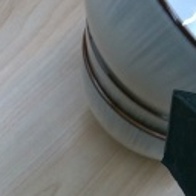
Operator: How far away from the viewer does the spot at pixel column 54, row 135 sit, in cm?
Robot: The depth is 22.8 centimetres.
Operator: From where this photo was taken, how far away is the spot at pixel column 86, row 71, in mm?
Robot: 187 millimetres.
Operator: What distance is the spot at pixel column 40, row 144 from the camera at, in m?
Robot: Approximately 0.223 metres.
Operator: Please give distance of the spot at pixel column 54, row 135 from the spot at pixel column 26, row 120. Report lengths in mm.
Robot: ~23 millimetres
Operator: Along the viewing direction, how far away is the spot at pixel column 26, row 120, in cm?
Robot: Roughly 23.1 centimetres.
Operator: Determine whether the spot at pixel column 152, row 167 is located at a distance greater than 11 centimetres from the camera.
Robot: yes
